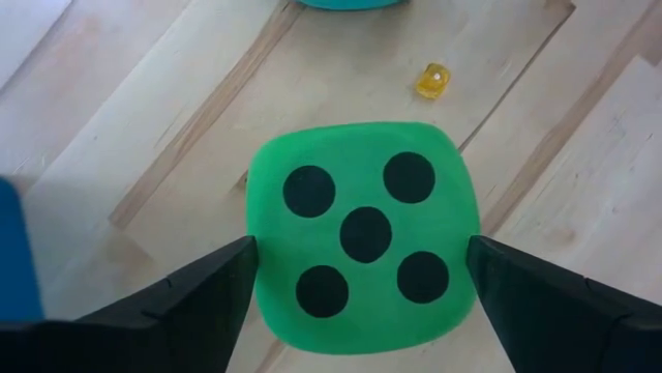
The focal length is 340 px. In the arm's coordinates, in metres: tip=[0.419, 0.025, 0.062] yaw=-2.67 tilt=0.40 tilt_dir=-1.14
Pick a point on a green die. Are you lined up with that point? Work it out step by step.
Green die: at (362, 212)
Spot straight below the gripper: (364, 247)
Offset right in the picture ≈ -0.001 m
Offset up in the picture ≈ 0.012 m
Picture right, in the arm's axes = (cos(yaw), sin(yaw)) = (cos(-2.67), sin(-2.67)) = (-0.891, -0.454)
Picture up, in the arm's axes = (-sin(yaw), cos(yaw)) = (0.454, -0.891)
Move = offset right × picture right + offset up × picture up = -0.001 × (-0.891, -0.454) + 0.012 × (0.454, -0.891) = (0.006, -0.010) m
New position = tip + move = (0.419, 0.025) + (0.006, -0.010) = (0.425, 0.015) m
Distance to move = √(0.006² + (-0.010)²) = 0.012 m
Lined up (within 0.02 m)? 0.012 < 0.02, so yes
